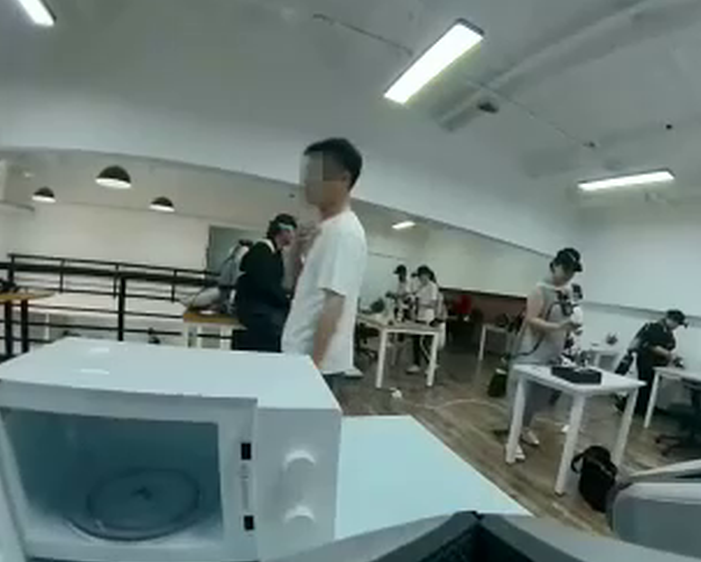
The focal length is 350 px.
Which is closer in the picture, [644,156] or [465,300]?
[644,156]

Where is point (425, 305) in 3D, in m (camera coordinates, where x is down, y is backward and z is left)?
(0.310, -4.563, -0.972)

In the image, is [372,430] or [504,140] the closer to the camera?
[372,430]

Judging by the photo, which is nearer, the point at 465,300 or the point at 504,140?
the point at 504,140

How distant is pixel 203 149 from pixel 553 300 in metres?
3.534

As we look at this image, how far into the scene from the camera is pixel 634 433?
96.39 inches

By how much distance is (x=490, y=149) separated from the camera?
4407 millimetres

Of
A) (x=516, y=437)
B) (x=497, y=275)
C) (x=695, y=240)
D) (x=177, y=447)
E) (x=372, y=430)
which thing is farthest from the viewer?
(x=497, y=275)

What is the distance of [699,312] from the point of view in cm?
280.3

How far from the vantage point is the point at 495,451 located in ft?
7.367

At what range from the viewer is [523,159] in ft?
14.675

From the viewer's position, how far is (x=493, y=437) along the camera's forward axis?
2.493 m

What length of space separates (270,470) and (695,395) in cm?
384.1

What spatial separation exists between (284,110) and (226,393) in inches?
153.36

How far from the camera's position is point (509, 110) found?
11.670 ft

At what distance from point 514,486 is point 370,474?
1.657m

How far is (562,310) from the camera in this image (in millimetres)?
2095

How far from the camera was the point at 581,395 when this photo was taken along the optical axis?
63.78 inches

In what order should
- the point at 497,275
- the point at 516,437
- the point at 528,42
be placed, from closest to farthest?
the point at 516,437, the point at 528,42, the point at 497,275

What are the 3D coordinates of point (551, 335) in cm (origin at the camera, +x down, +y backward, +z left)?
(35.3, -210.9, -136.1)

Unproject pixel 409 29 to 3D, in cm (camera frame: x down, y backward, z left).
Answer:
(-226.9, -289.4, -37.0)

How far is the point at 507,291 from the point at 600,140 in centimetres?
284.9

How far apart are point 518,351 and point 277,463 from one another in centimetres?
232.2
